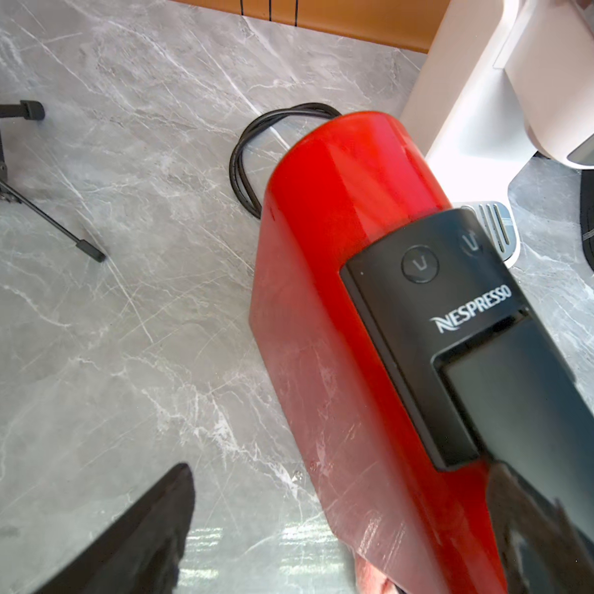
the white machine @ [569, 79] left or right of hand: right
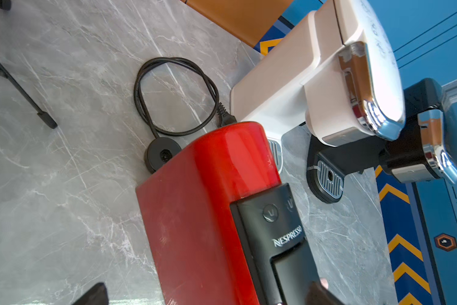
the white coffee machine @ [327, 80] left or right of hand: right
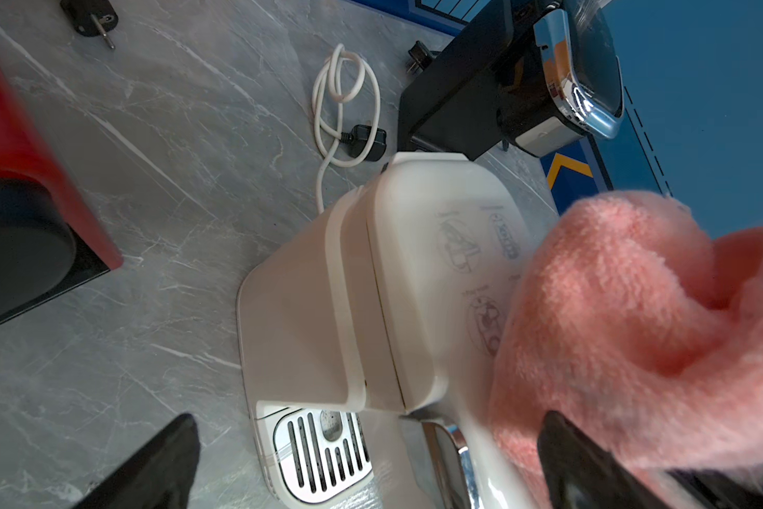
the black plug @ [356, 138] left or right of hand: left
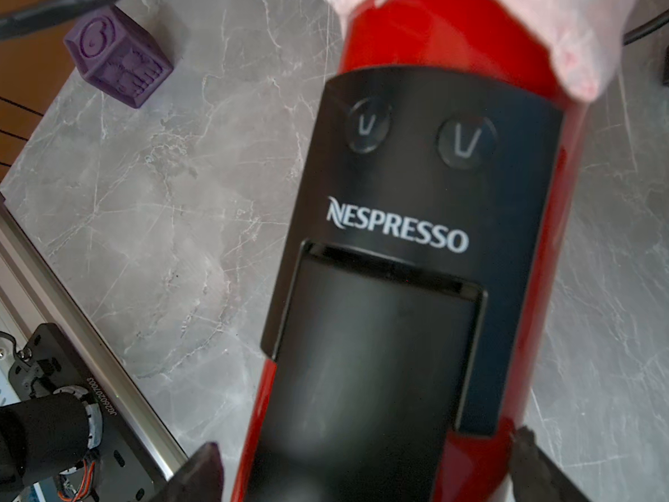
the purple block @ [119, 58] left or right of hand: left
